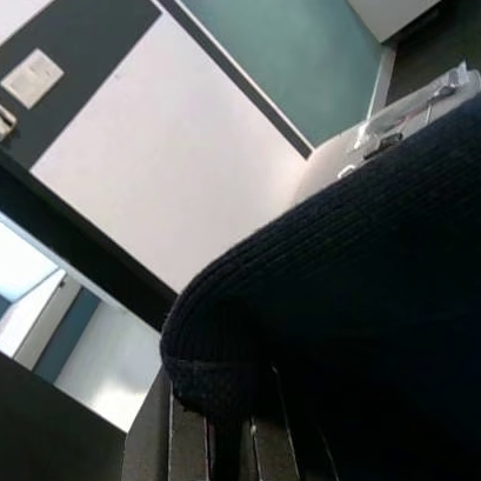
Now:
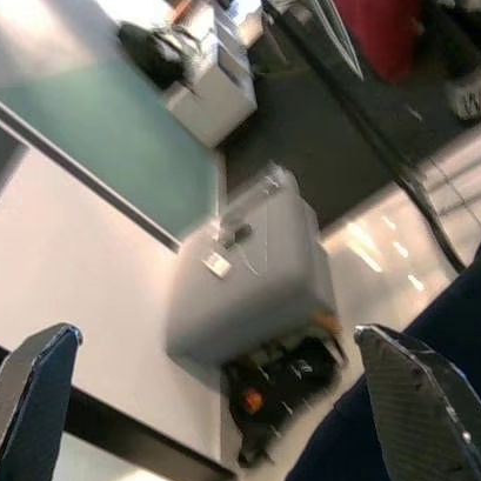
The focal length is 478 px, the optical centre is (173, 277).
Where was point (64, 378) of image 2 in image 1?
on the gripper
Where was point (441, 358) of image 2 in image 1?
on the gripper
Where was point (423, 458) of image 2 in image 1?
on the gripper
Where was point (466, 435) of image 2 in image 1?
on the gripper
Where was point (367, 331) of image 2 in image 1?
on the gripper
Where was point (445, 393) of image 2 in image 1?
on the gripper
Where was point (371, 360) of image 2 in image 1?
on the gripper
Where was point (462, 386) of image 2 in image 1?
on the gripper
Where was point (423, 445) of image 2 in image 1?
on the gripper
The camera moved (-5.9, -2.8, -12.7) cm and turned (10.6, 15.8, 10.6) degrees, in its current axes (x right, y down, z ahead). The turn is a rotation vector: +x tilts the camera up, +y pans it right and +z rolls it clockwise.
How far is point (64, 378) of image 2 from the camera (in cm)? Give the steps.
In image 1: it moves with the camera, so can't triangulate
Estimated depth: about 10.0 cm
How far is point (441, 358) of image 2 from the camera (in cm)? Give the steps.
In image 1: it moves with the camera, so can't triangulate
Estimated depth: about 9.0 cm
